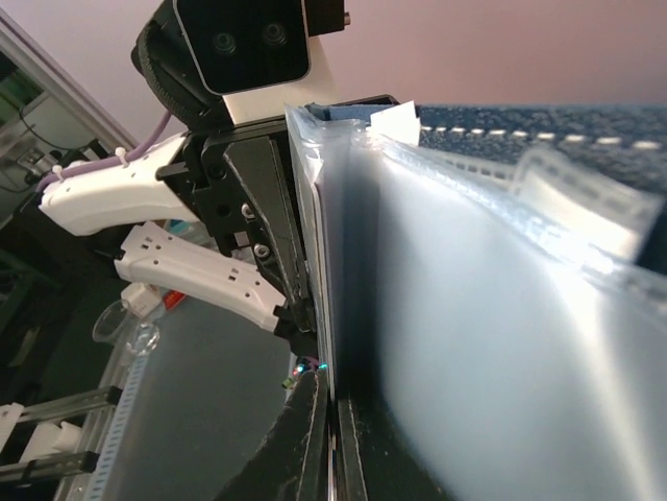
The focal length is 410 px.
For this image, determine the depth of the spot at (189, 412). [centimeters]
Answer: approx. 65.4 cm
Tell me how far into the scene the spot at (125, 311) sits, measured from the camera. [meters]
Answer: approx. 0.811 m
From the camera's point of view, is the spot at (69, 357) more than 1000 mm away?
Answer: yes
